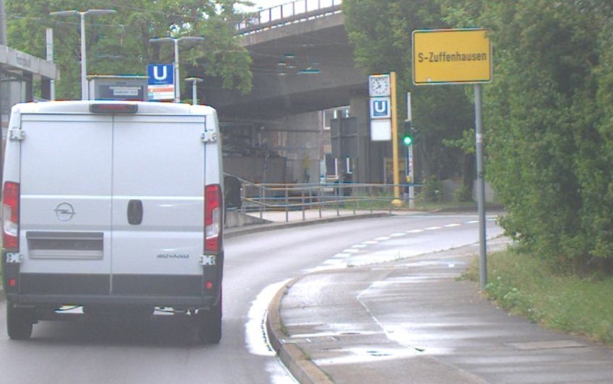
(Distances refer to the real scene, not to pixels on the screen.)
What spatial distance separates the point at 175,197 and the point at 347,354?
2756 millimetres

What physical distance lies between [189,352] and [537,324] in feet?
11.2

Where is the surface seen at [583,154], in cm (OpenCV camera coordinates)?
(290, -39, 2619)

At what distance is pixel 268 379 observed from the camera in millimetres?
19033

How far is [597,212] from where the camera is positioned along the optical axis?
27.0 meters

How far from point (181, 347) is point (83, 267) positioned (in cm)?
130

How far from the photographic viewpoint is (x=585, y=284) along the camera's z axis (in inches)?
978

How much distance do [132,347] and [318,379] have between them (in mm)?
3947

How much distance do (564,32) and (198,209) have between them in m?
6.04

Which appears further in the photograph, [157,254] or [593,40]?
[593,40]

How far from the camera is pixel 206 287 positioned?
71.0 feet

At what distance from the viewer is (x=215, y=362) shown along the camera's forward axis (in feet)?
67.6

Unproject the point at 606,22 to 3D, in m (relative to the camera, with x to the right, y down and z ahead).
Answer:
(3.13, -1.75, 25.93)

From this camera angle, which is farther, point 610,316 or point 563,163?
point 563,163

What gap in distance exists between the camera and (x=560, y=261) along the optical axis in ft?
96.8

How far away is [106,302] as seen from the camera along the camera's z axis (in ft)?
71.0

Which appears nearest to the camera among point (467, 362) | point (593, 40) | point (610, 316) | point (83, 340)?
point (467, 362)

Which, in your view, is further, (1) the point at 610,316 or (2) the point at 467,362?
(1) the point at 610,316

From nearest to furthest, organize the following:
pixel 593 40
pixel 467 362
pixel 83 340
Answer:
1. pixel 467 362
2. pixel 83 340
3. pixel 593 40

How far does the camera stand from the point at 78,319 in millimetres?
22484

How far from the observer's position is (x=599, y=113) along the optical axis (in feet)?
85.0

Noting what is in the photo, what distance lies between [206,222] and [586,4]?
14.8 ft

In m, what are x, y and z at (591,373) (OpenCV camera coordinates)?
(1.96, 1.25, 17.16)
